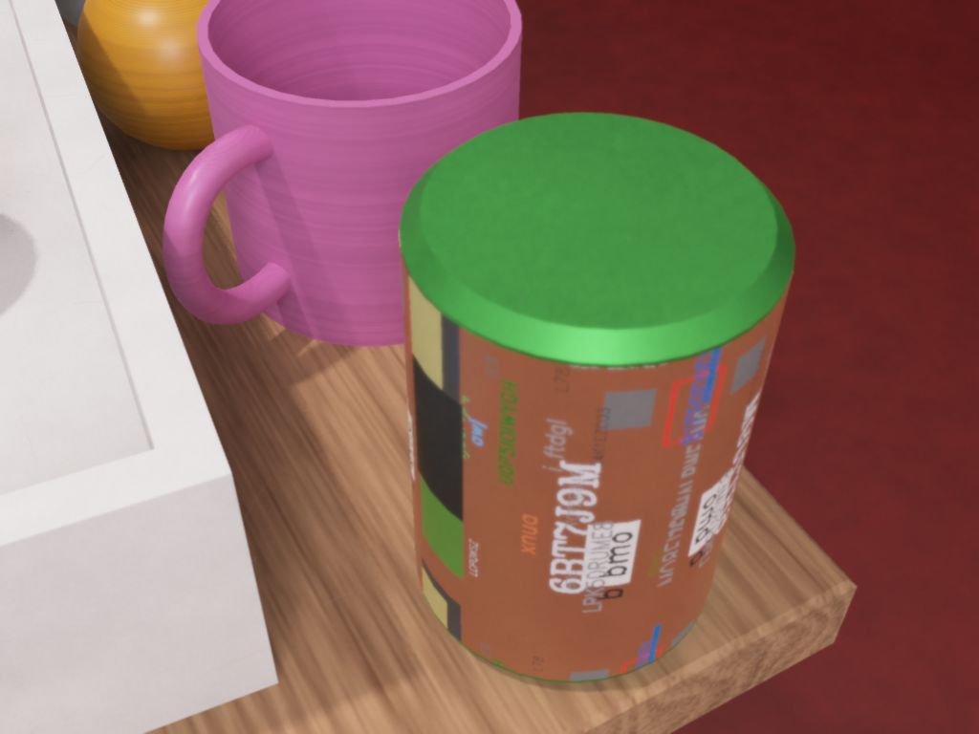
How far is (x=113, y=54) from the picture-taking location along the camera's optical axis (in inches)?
14.68

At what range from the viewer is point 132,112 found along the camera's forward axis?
0.383 metres

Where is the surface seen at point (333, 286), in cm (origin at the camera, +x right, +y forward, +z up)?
(-4.5, 32.9, 2.3)

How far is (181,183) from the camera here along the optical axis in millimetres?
287

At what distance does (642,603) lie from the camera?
0.796 ft

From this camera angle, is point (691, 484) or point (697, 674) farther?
point (697, 674)

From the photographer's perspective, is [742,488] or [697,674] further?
[742,488]

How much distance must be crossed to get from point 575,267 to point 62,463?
0.566 ft

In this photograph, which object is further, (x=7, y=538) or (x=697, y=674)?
(x=697, y=674)

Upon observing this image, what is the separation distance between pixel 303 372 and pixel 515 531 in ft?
0.425

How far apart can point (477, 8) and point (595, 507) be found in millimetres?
187

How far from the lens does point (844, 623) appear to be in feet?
3.821

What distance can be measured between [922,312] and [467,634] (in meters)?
1.377

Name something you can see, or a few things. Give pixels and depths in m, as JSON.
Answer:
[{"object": "mug", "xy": [331, 152], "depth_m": 0.296}]

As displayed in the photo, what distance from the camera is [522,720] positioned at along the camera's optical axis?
259mm

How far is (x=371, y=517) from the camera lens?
29.9 cm

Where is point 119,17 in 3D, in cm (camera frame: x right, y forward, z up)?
(-12.0, 37.1, 11.3)

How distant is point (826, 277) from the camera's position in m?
1.553
